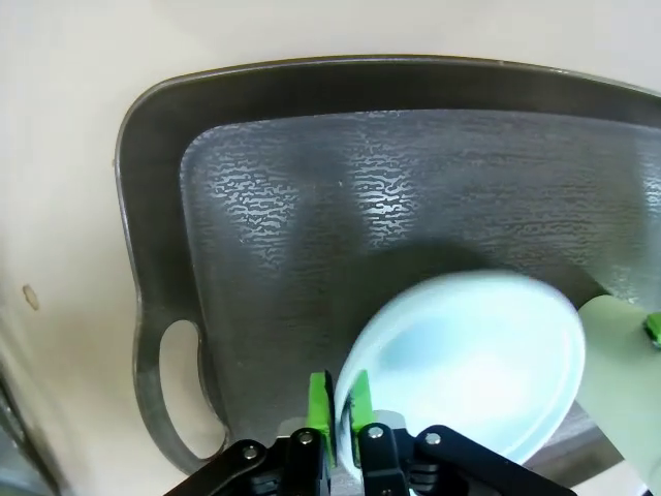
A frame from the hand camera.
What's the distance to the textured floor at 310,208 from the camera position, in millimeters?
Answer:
Looks like 152 mm.
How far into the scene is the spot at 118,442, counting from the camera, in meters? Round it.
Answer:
I'd estimate 0.18 m.
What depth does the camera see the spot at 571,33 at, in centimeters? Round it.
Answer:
Its depth is about 14 cm.
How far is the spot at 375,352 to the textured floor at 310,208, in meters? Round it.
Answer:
approx 0.07 m
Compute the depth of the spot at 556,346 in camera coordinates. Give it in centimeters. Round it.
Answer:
Depth: 16 cm.
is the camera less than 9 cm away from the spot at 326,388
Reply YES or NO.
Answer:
NO
